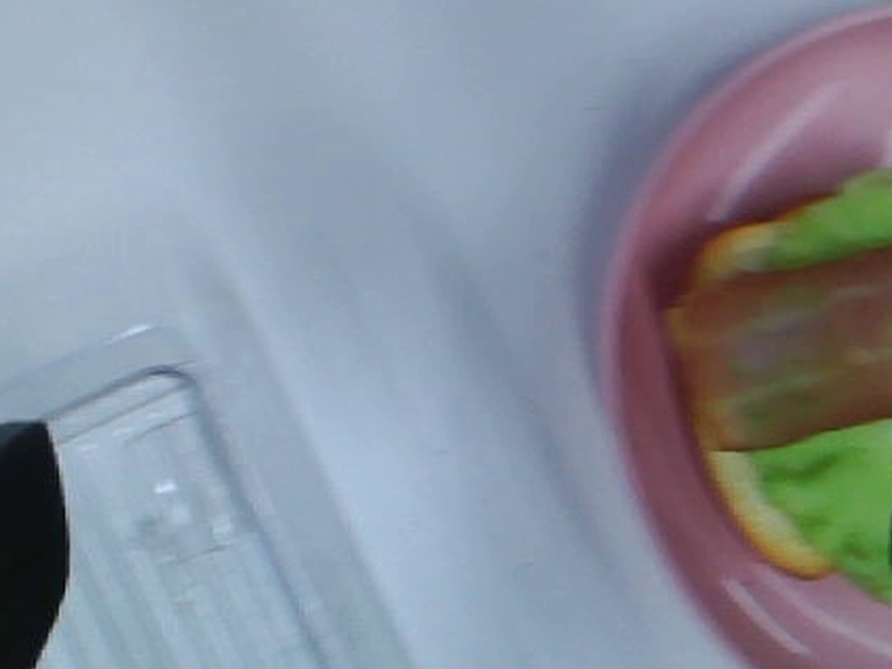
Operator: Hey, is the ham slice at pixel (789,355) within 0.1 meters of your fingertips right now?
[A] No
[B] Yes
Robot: [A]
